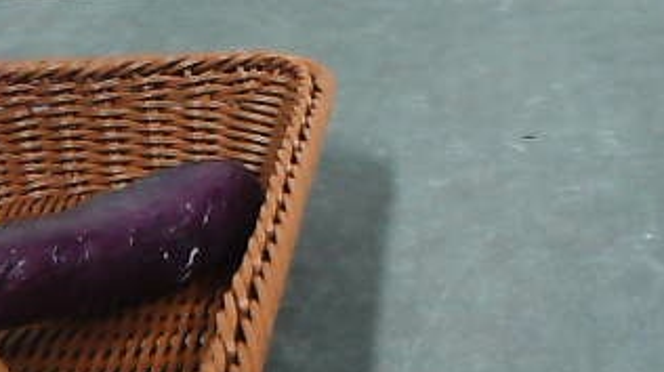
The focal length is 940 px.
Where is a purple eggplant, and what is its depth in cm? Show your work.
Pixel: (139, 242)
Endpoints: (9, 223), (37, 320)
Size in the image = √((37 - 9)² + (320 - 223)²) = 101 px
Real size ≈ 3.2 cm
Distance from the camera = focal length · real size / size in the image = 940 · 3.2 / 101 = 29.8 cm
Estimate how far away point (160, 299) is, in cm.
35.3
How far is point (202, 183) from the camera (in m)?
0.35
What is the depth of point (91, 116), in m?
0.42
